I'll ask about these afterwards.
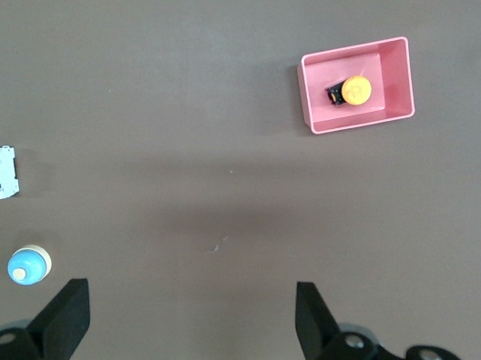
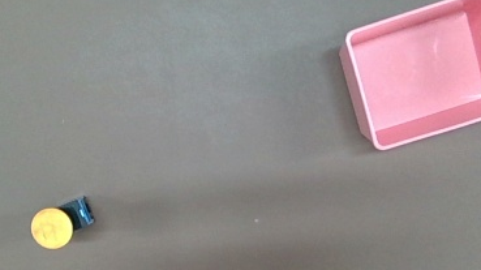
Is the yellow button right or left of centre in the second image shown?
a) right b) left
b
